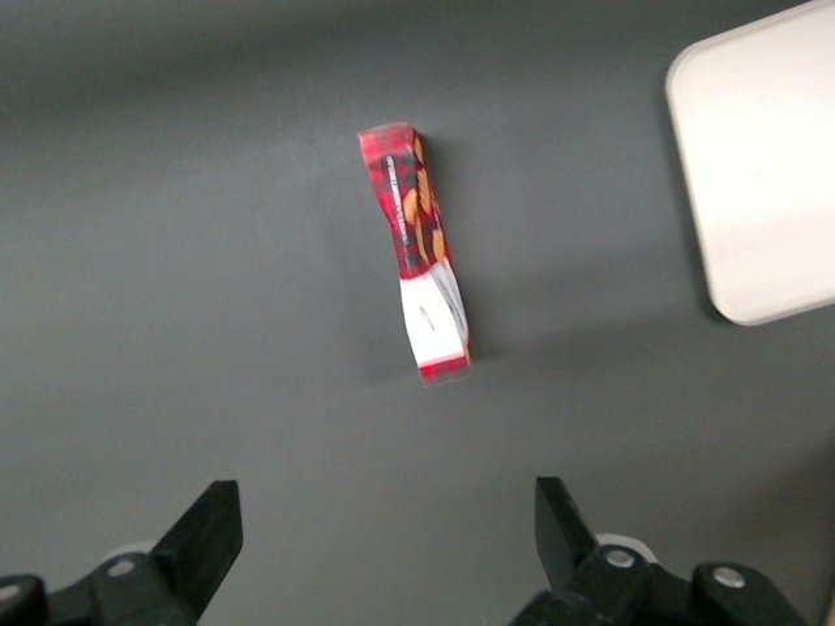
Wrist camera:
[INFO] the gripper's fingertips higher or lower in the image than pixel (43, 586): higher
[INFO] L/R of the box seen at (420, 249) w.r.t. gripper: right
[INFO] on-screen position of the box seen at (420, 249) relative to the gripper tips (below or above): above
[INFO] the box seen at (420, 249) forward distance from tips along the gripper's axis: 28.3 centimeters
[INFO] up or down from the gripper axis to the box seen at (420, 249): up
